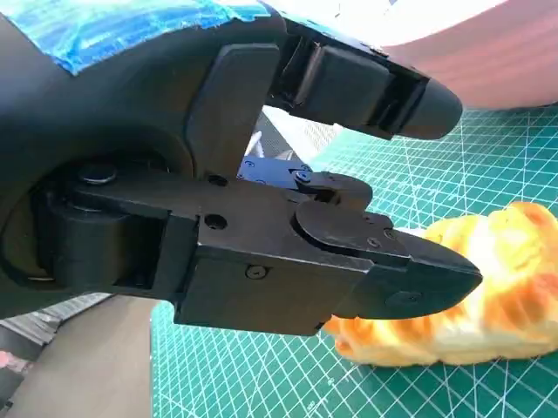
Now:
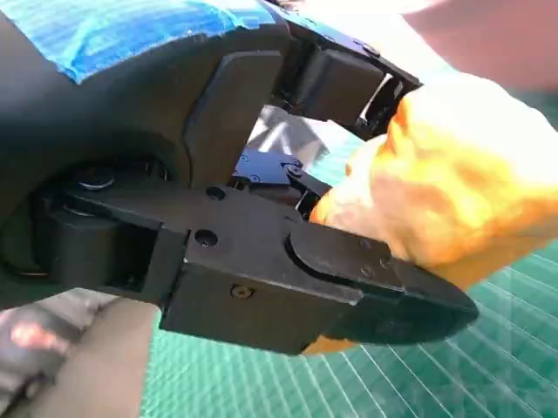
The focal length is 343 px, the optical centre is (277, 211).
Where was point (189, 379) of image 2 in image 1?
[200, 358]
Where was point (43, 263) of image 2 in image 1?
on the gripper
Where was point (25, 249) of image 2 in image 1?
on the gripper
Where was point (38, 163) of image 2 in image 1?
on the gripper
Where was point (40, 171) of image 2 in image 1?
on the gripper
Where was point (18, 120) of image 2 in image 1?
on the gripper
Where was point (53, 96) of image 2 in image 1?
on the gripper
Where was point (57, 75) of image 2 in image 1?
moved
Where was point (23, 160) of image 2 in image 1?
on the gripper
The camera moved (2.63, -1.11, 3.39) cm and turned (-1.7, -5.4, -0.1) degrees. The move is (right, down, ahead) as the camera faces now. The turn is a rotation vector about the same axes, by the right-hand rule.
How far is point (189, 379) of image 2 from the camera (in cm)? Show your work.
Same point in image 1: (200, 358)
Lens distortion: small
Without the rotation = (200, 358) rotated by (1.7, 5.4, 0.1) degrees = (234, 344)
Parallax in x = 234 - 189 = 45 px
Pixels from centre = 234 - 277 = -43 px
Depth = (focal length * move right - pixels from centre * move ahead) / parallax = (343 * 2.63 - (-43) * 3.39) / 45 = (902.09 - (-145.77)) / 45 = 1047.86 / 45 = 23.3 cm
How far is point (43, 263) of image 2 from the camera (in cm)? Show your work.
Same point in image 1: it moves with the camera, so can't triangulate
Estimated depth ~ 5.9 cm
